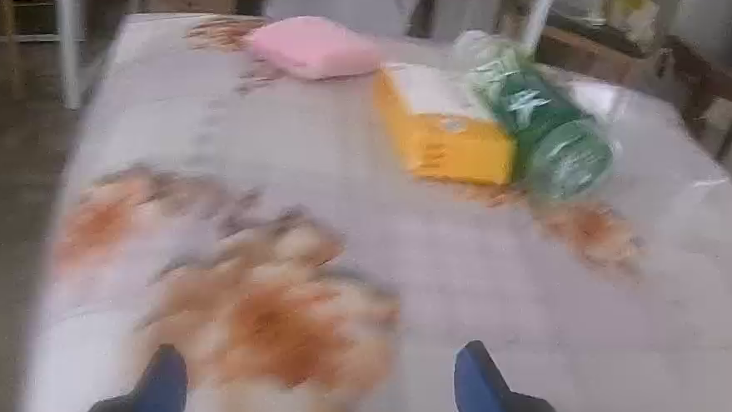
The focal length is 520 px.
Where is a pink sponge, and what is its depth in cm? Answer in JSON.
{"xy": [308, 47], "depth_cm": 42.6}
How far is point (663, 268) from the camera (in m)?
0.338
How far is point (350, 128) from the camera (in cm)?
39.5
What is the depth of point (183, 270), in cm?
26.1
